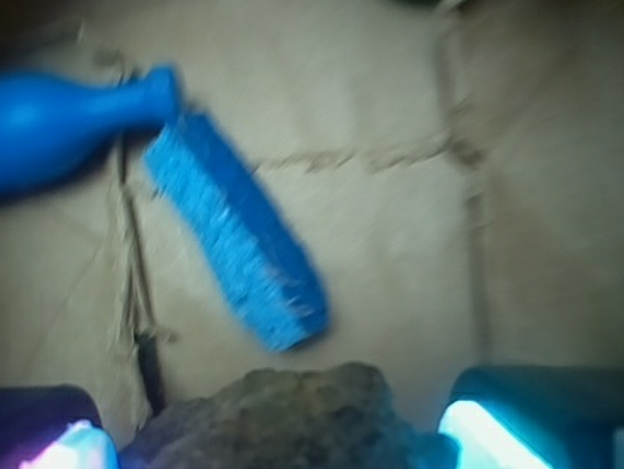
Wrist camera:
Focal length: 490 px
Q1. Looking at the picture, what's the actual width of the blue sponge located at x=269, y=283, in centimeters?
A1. 2.2

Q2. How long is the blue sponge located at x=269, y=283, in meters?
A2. 0.068

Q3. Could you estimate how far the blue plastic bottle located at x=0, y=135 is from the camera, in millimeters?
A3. 139

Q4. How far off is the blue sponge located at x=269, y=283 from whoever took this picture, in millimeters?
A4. 130

